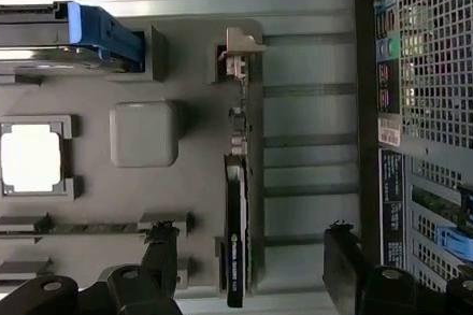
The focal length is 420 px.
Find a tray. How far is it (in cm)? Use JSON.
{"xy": [195, 118], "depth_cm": 32.8}
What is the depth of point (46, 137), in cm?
31.1
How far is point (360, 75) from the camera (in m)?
0.316
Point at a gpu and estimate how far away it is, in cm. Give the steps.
Position in the image: (238, 226)
Opposite edges: (235, 155), (236, 307)
Size in pixels = √((236 − 235)² + (307 − 155)²) = 152 px
Actual size ≈ 9.6 cm
Depth = focal length × actual size / size in pixels = 420 × 9.6 / 152 = 26.5 cm
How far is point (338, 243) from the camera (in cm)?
13.2
